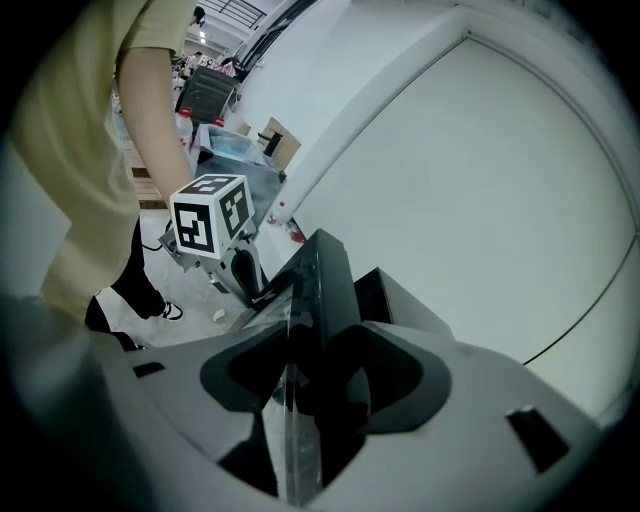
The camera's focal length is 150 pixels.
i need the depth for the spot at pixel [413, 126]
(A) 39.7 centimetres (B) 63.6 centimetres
B

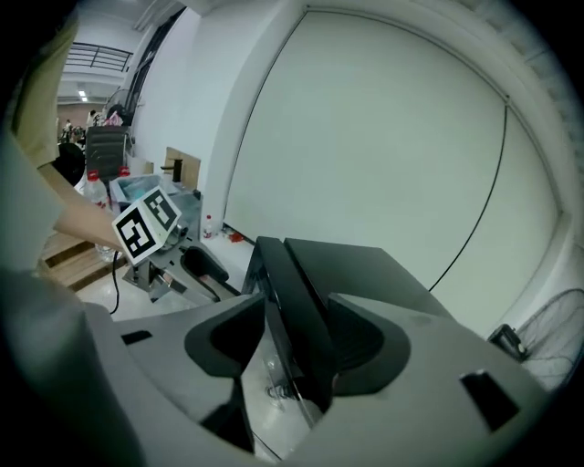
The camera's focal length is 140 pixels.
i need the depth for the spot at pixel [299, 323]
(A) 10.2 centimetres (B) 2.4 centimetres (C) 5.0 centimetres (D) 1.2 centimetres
A

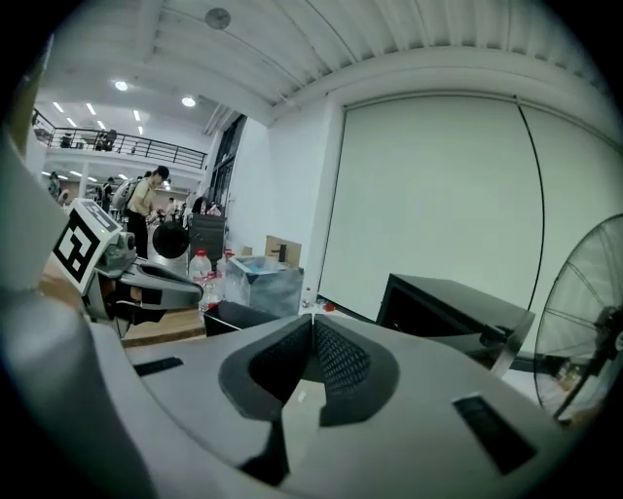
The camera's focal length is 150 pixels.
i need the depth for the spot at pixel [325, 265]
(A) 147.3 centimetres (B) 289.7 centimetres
A

